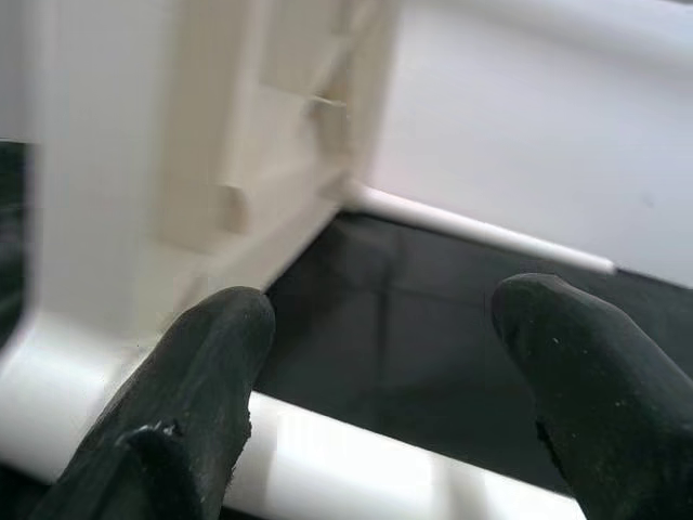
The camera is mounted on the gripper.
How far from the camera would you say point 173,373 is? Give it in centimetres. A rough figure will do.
about 6 cm

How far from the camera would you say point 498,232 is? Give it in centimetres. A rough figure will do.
about 60 cm

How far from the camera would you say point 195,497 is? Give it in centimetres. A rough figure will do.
about 6 cm

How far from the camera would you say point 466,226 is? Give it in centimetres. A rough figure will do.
about 59 cm

